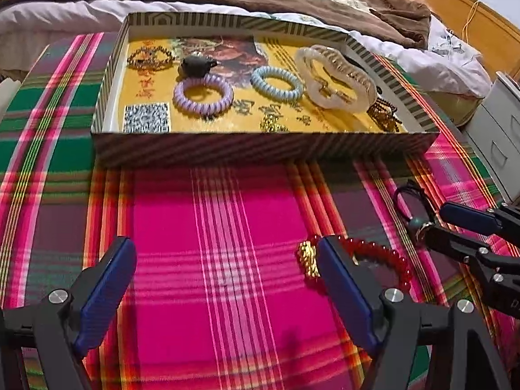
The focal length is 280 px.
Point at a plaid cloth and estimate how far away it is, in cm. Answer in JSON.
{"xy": [220, 339], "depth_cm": 12.2}
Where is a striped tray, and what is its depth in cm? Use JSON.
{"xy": [117, 148], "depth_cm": 16.7}
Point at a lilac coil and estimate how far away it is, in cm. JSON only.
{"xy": [214, 81], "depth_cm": 25.0}
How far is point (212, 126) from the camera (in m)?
0.221
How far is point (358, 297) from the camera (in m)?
0.072
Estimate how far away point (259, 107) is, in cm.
24.5
